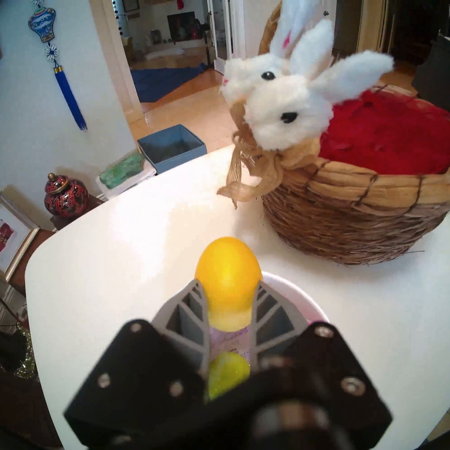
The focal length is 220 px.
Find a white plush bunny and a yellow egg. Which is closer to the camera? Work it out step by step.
White plush bunny: at (244, 74), depth ≈ 15.6 cm
Yellow egg: at (228, 272), depth ≈ 11.5 cm
Depths: 11.5 < 15.6
Closer: yellow egg
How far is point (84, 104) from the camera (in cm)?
100.7
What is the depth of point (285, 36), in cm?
14.0
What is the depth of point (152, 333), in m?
0.076
